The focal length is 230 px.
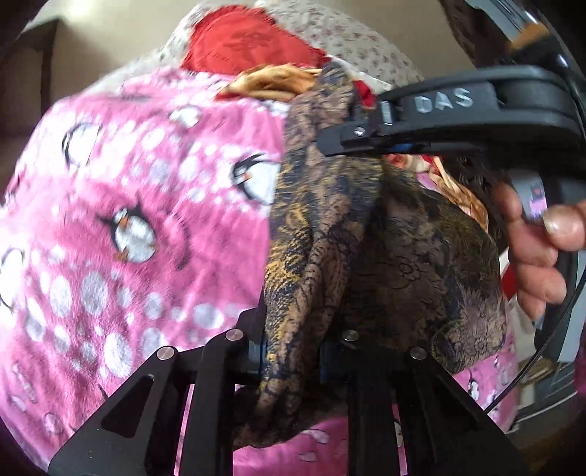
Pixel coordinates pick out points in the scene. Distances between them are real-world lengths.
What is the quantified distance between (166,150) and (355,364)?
7.48 inches

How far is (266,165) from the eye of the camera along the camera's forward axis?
18.8 centimetres

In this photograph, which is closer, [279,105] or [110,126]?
[110,126]

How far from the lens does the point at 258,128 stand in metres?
0.207

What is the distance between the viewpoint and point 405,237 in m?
0.210

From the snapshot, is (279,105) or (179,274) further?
(279,105)

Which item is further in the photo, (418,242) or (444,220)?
(444,220)

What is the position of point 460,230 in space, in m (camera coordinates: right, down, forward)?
(0.245, -0.013, 0.256)

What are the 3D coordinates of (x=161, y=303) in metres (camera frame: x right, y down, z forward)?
(-0.075, 0.037, 0.113)

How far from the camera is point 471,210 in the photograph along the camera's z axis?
522 mm

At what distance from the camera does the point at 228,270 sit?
0.490 feet

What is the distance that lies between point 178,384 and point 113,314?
0.067 m

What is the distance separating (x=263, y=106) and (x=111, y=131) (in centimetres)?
16.9

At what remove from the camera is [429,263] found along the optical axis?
0.212m

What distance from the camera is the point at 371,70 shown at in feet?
2.125

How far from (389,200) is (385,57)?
2.766ft

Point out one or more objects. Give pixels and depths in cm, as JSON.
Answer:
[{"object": "pink penguin blanket", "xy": [129, 220], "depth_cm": 12.5}]

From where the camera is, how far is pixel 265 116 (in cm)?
22.2
